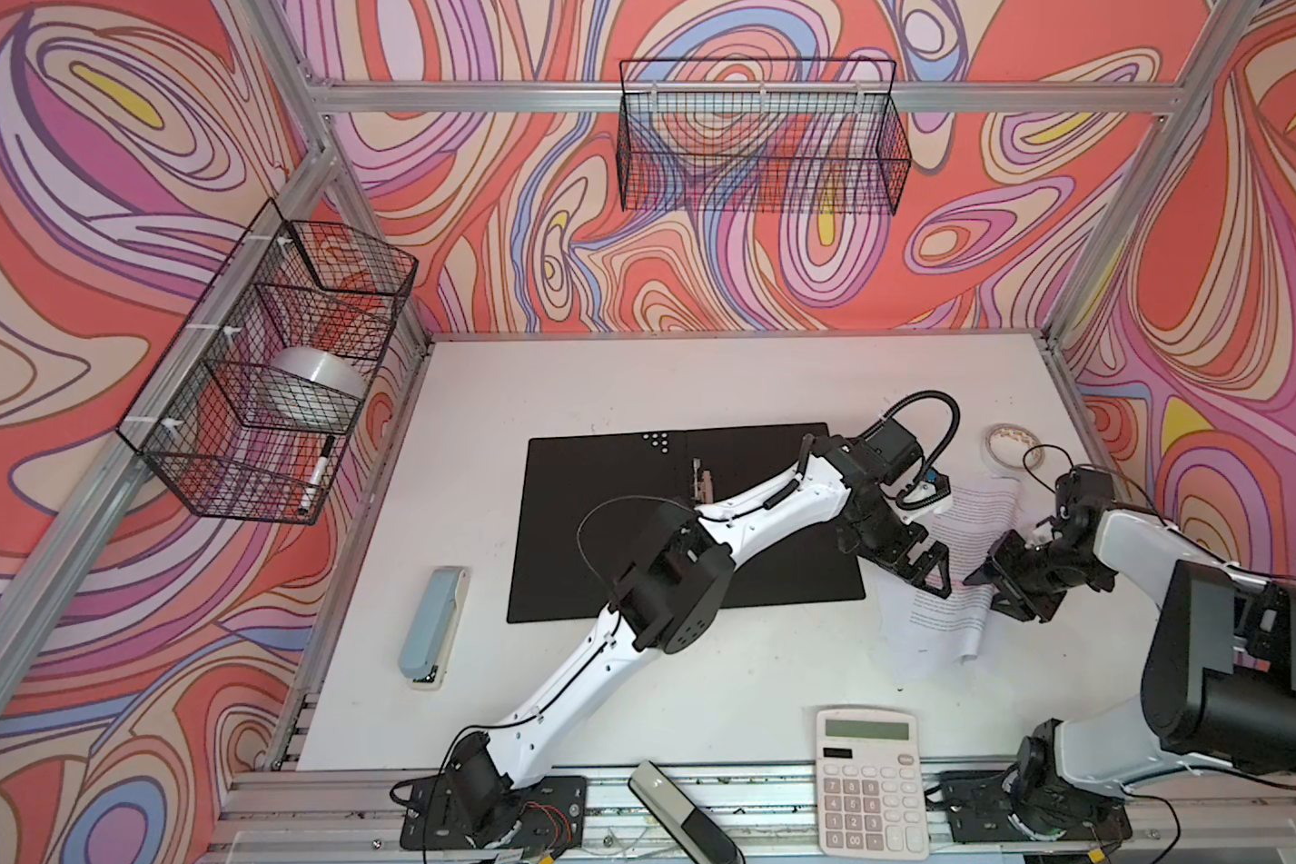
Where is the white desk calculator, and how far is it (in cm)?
(871, 799), 73.9 cm
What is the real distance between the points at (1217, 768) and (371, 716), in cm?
85.7
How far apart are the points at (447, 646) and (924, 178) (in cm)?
97.3
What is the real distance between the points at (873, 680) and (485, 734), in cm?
47.3
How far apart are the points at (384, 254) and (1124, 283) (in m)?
1.124
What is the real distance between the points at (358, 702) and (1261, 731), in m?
0.901
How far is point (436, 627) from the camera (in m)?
0.828
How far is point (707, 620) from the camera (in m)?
0.649
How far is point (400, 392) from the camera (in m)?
1.207
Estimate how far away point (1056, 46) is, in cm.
91.4
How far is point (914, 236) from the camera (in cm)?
114.1
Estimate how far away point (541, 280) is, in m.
1.187
